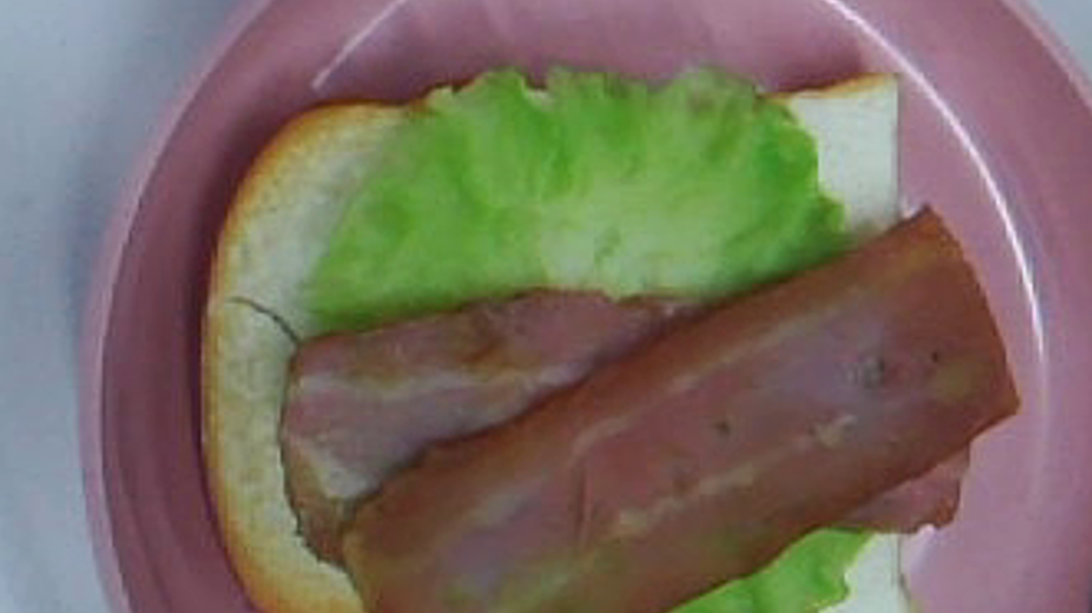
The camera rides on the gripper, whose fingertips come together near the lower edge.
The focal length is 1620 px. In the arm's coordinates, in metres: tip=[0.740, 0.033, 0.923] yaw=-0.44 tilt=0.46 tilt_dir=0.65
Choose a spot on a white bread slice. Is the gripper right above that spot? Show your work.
White bread slice: at (262, 324)
Where the gripper would land: (245, 405)
Error right in the picture ≈ 0.003 m
Error up in the picture ≈ 0.013 m
Picture right, in the arm's axes = (cos(yaw), sin(yaw)) = (cos(-0.44), sin(-0.44)) = (0.905, -0.426)
Picture up, in the arm's axes = (-sin(yaw), cos(yaw)) = (0.426, 0.905)
Move = error right * picture right + error up * picture up = 0.003 * (0.905, -0.426) + 0.013 * (0.426, 0.905) = (0.008, 0.010) m
New position = tip + move = (0.740, 0.033) + (0.008, 0.010) = (0.748, 0.043) m
Length of the move = sqrt(0.008^2 + 0.010^2) = 0.013 m
Lined up (within 0.02 m)? 0.013 < 0.02, so yes
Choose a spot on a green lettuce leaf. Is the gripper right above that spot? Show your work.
Green lettuce leaf: at (555, 173)
Where the gripper would land: (245, 405)
Error right in the picture ≈ 0.054 m
Error up in the picture ≈ 0.041 m
Picture right, in the arm's axes = (cos(yaw), sin(yaw)) = (cos(-0.44), sin(-0.44)) = (0.905, -0.426)
Picture up, in the arm's axes = (-sin(yaw), cos(yaw)) = (0.426, 0.905)
Move = error right * picture right + error up * picture up = 0.054 * (0.905, -0.426) + 0.041 * (0.426, 0.905) = (0.066, 0.014) m
New position = tip + move = (0.740, 0.033) + (0.066, 0.014) = (0.806, 0.047) m
Length of the move = sqrt(0.066^2 + 0.014^2) = 0.067 m
Lined up (within 0.02 m)? 0.067 >= 0.02, so no
